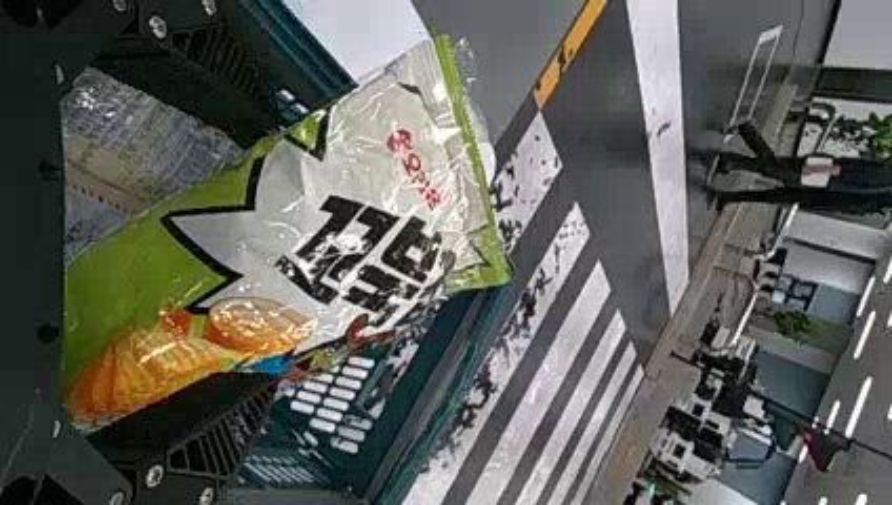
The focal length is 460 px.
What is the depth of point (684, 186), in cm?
419.1
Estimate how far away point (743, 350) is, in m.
7.844
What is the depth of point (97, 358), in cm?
17.8
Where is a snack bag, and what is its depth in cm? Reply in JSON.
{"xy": [299, 257], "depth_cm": 17.7}
